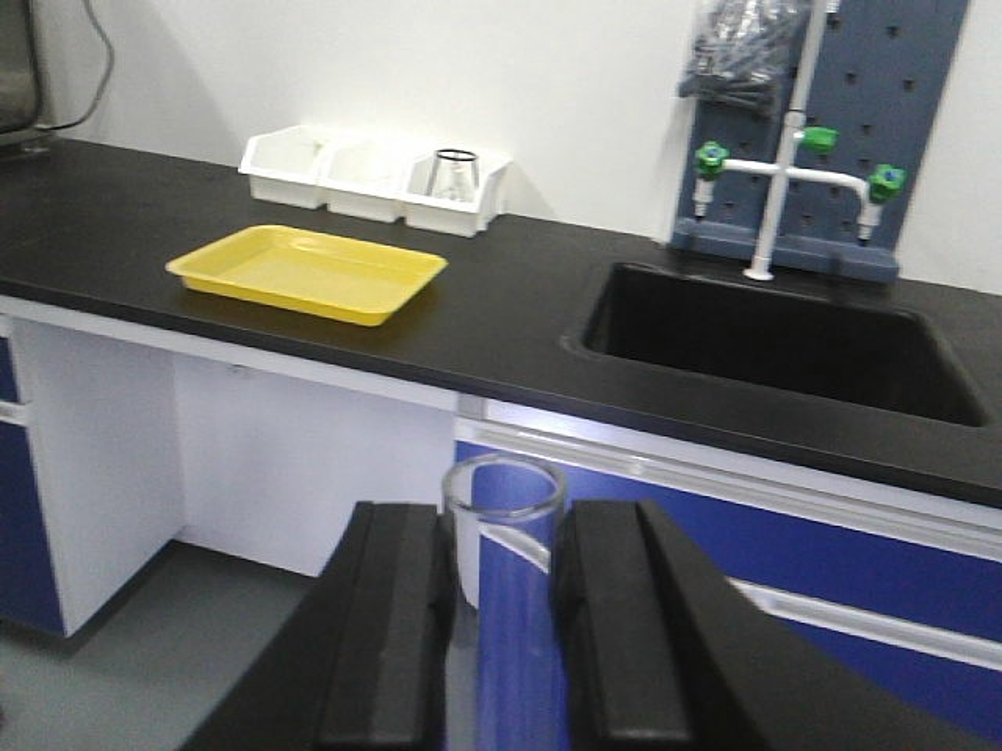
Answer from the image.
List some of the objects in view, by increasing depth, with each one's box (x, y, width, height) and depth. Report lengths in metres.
- white lab faucet: [694, 0, 211, 280], 1.135 m
- yellow tray: [166, 225, 280, 100], 1.198 m
- clear plastic bag: [678, 0, 133, 114], 1.317 m
- black sink: [581, 263, 405, 163], 1.319 m
- blue drying rack: [670, 0, 298, 283], 1.320 m
- white plastic bin: [402, 149, 108, 87], 1.427 m
- white plastic bin: [240, 125, 97, 83], 1.585 m
- white plastic bin: [319, 138, 110, 84], 1.612 m

